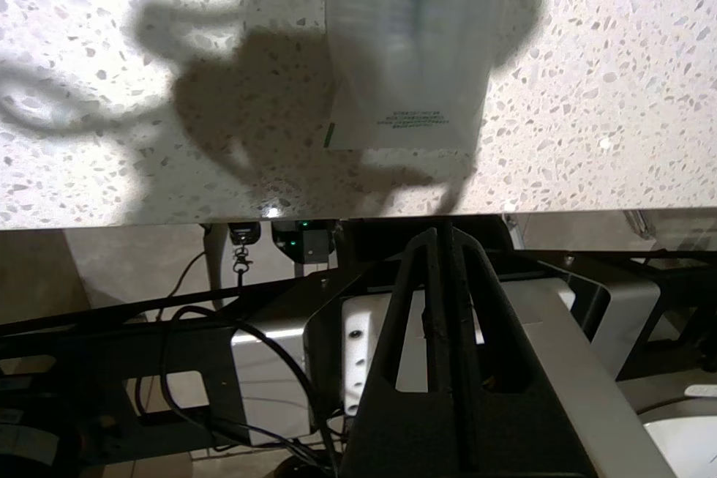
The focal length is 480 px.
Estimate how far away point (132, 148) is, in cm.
18.1
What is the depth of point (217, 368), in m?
0.359
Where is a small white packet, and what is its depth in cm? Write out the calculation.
Position in the image: (410, 46)
Endpoints: (335, 74), (488, 75)
Span in pixels = √((488 − 335)² + (75 − 74)²) = 153 px
Real span ≈ 6.1 cm
Distance = focal length × real span ÷ span in pixels = 480 × 6.1 ÷ 153 = 19.1 cm
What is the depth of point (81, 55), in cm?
15.9
